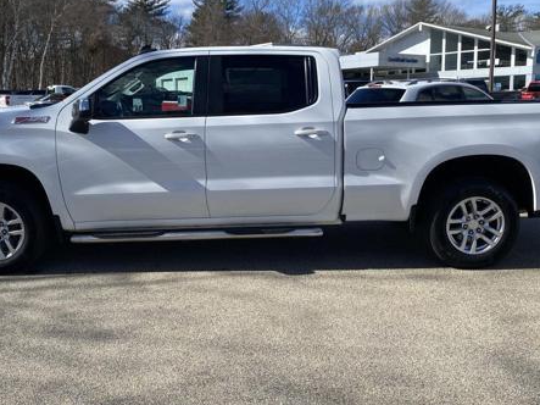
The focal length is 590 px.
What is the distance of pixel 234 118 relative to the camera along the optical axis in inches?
197

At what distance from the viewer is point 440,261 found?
5.50m

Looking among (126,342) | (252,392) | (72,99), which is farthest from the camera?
(72,99)

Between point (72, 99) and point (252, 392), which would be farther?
point (72, 99)

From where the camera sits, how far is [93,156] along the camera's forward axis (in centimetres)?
494

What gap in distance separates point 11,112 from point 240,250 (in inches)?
101

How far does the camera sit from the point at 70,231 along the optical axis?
16.9 ft

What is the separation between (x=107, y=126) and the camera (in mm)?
4919

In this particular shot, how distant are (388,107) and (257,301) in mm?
2013

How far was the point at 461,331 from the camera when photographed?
4.10 meters

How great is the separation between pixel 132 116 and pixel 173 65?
1.89 feet

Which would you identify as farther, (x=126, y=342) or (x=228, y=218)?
(x=228, y=218)

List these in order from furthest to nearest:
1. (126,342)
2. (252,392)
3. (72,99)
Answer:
(72,99) > (126,342) > (252,392)

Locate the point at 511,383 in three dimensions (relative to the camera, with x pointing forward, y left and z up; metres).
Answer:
(3.40, -1.36, -1.02)

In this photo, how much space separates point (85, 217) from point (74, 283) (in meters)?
0.57

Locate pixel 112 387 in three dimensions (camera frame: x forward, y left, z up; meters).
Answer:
(3.31, 0.88, -1.03)

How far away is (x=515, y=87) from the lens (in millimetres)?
46447

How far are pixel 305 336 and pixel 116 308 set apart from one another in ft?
4.90

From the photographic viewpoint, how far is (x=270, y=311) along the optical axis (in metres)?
4.43

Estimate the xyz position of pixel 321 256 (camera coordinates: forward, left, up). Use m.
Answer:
(5.89, -0.51, -0.54)

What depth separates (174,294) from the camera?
477cm

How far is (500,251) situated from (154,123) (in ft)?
10.8
